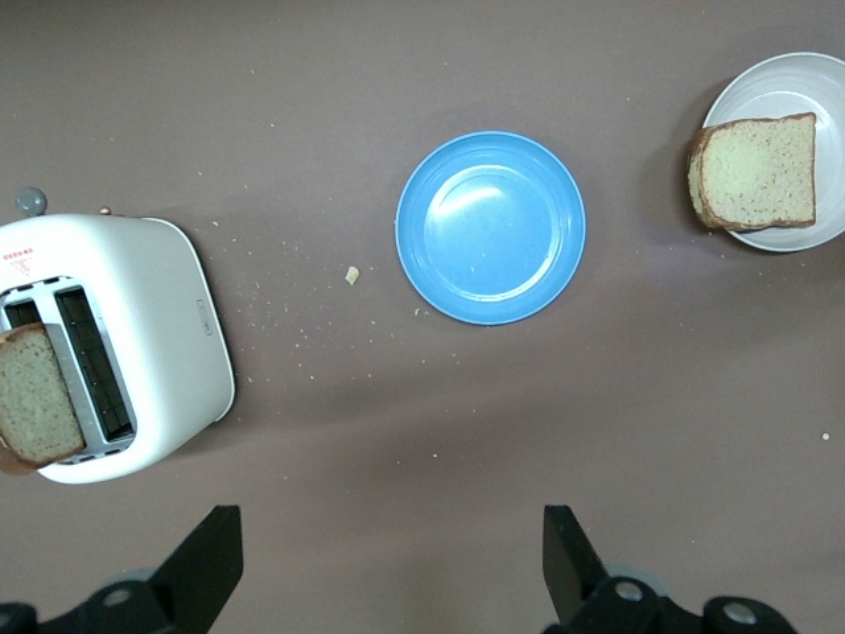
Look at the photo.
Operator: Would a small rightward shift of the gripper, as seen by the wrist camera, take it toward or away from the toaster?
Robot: away from
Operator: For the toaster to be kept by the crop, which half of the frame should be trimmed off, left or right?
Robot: right
